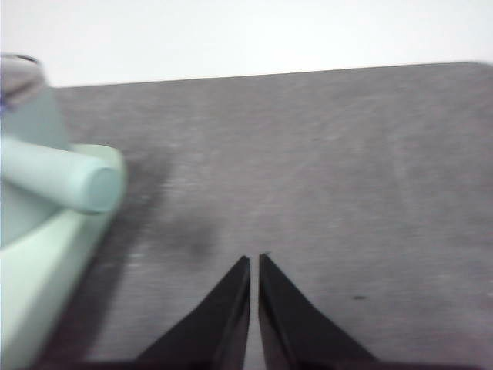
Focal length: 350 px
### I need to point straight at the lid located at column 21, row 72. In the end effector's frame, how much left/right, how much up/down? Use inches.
Move the gripper 6.4 in left and 2.2 in up.

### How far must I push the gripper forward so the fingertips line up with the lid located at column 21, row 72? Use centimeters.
Roughly 15.1 cm ahead of the tips.

